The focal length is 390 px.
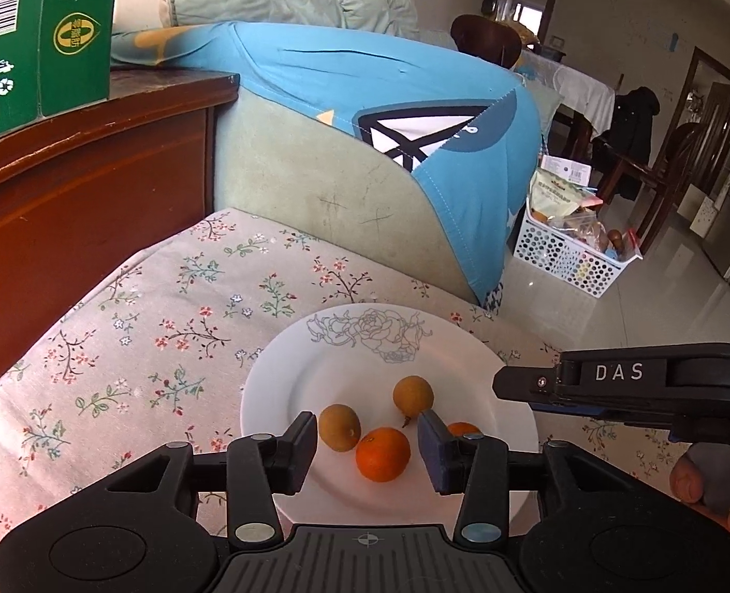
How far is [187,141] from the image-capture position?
1.107 feet

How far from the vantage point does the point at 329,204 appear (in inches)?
14.78

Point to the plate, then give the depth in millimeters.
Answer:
(491, 418), 261 millimeters

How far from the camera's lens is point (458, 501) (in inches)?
8.18

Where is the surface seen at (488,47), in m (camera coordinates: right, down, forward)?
(0.610, -1.266, 1.578)

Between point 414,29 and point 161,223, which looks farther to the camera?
point 414,29

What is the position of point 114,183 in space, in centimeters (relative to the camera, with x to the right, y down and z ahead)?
(-21.6, -10.3, 27.5)

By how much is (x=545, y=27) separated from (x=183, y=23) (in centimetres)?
455.4

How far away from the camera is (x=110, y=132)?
23.3cm

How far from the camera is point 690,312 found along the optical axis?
1420 mm

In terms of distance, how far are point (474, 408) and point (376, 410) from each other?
0.075 metres

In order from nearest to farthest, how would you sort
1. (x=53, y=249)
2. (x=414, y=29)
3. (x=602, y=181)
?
(x=53, y=249)
(x=414, y=29)
(x=602, y=181)

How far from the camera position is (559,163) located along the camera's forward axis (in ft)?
4.089

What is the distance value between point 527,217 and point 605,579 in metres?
1.203

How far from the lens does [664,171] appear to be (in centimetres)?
156.7

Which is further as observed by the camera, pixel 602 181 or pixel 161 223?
pixel 602 181

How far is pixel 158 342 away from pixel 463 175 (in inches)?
10.99

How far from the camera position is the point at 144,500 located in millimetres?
61
